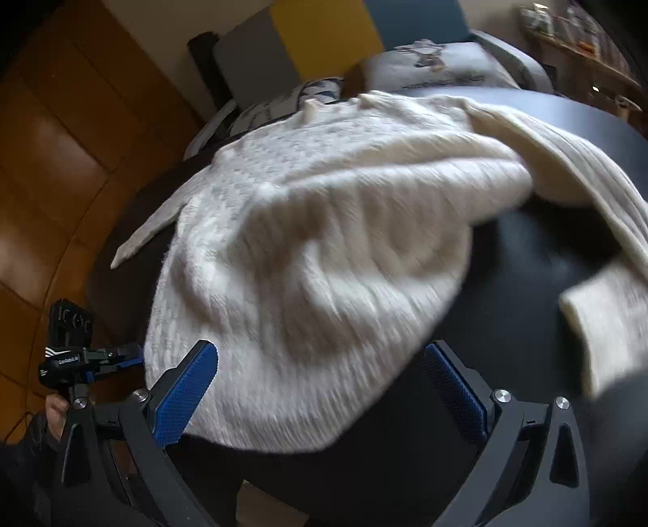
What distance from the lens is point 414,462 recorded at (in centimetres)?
10.7

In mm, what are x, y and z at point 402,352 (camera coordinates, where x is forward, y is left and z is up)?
(132, -48, -45)

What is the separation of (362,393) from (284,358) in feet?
0.184

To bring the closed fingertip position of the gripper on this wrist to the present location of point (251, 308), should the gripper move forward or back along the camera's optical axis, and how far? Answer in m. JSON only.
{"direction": "forward", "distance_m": 0.056}

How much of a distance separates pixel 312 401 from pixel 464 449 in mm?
98

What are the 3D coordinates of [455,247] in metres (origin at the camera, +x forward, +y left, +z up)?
(0.147, -0.090, 0.016)

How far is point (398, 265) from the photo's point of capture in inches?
5.91

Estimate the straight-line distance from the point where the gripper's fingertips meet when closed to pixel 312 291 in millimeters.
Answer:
34

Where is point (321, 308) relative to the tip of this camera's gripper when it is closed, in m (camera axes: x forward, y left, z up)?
(0.018, -0.001, 0.015)

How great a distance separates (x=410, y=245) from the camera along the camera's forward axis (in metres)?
0.148

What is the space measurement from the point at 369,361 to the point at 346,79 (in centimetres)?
109.5

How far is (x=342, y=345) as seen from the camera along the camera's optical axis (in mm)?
142

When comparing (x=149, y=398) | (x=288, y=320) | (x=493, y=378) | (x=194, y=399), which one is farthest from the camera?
(x=288, y=320)

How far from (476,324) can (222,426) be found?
0.192 m

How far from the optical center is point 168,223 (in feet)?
1.348

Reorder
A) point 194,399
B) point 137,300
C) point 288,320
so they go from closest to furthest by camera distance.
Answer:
point 194,399 → point 288,320 → point 137,300

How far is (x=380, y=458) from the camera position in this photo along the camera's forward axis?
11.6cm

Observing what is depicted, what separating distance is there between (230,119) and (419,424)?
135.5 centimetres

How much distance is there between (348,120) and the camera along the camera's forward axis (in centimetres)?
28.9

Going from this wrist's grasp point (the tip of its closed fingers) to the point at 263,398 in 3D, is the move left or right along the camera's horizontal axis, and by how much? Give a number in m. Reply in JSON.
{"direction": "left", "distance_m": 0.037}

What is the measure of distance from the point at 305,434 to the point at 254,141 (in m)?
0.432

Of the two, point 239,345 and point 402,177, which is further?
point 239,345

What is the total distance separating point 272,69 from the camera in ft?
2.818

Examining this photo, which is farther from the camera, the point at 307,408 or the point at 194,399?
the point at 307,408

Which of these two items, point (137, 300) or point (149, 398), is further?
point (137, 300)

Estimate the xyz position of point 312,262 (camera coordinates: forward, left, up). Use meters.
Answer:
(0.158, 0.003, 0.006)

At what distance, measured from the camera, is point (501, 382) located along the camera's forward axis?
110mm
